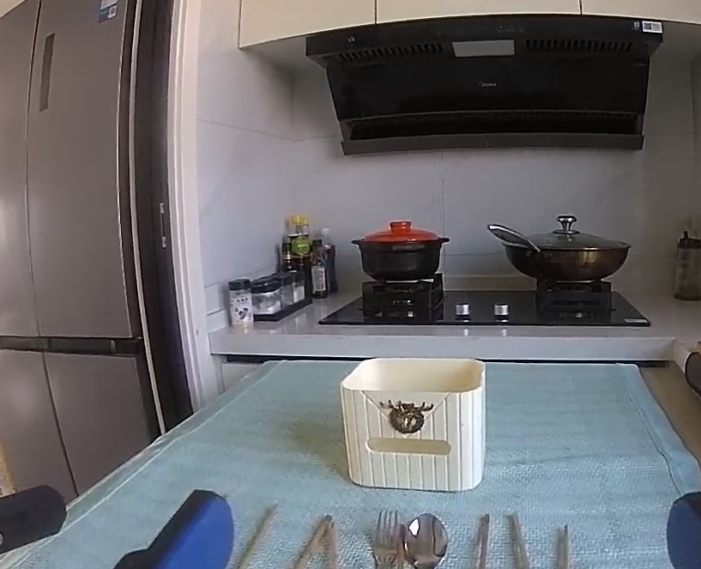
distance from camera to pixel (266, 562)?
Roughly 465 millimeters.
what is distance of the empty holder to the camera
Roughly 567 millimeters.
